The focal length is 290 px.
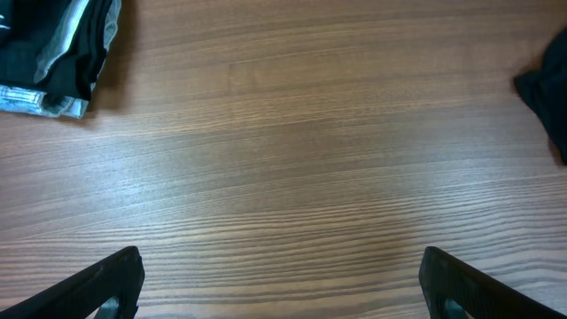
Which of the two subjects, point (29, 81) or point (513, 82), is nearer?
point (29, 81)

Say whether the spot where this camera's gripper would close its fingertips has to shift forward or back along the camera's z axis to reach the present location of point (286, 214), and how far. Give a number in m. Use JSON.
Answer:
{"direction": "forward", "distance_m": 0.298}

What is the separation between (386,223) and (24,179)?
1.638ft

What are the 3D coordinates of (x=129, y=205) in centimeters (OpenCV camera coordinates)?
(-20.9, 6.1, 38.6)

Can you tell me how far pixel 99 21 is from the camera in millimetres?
381

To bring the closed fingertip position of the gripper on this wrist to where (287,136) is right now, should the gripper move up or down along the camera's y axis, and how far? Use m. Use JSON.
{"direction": "up", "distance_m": 0.067}

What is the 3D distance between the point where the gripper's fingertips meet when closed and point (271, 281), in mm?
309

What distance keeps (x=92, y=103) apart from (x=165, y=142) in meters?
0.123

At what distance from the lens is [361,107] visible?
0.426 metres

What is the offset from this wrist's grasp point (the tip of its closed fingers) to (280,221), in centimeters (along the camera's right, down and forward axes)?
(-0.4, 5.0, 29.6)

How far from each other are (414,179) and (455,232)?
92 millimetres

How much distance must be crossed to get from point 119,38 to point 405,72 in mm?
439

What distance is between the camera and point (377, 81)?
0.435m

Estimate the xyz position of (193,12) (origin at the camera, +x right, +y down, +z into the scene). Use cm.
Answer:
(-14.1, -22.9, 44.4)

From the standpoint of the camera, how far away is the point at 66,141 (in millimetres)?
399

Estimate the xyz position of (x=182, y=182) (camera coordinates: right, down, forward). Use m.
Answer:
(-0.141, 0.031, 0.395)

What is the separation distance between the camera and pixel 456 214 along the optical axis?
1.322 ft

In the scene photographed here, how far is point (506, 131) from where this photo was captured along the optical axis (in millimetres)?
429

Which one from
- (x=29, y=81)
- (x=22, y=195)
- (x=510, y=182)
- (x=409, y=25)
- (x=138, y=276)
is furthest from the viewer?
(x=409, y=25)

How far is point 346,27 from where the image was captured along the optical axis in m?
0.450

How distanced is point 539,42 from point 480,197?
282 millimetres

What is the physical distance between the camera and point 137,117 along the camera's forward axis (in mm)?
409

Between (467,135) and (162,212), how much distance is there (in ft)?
1.482

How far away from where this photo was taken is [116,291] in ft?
0.266

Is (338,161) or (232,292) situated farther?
(338,161)

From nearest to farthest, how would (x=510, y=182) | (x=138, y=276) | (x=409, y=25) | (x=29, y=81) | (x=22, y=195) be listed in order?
(x=138, y=276) < (x=29, y=81) < (x=22, y=195) < (x=510, y=182) < (x=409, y=25)

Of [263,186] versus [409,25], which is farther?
[409,25]
